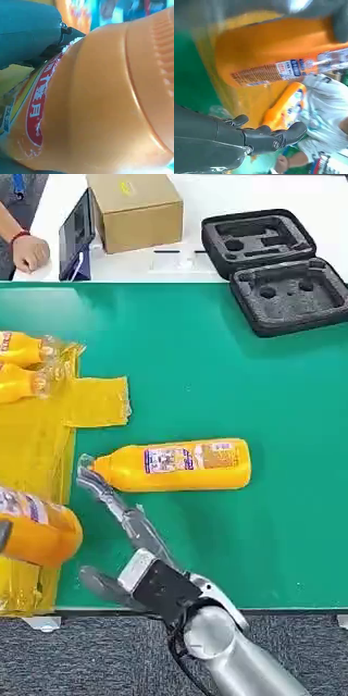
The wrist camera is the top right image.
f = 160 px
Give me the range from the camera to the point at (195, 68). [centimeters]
31.2 centimeters or so.
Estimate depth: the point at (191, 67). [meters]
It's 0.304 meters away.
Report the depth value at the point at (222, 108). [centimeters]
About 39.9 centimeters.
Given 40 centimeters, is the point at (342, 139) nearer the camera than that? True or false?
False.
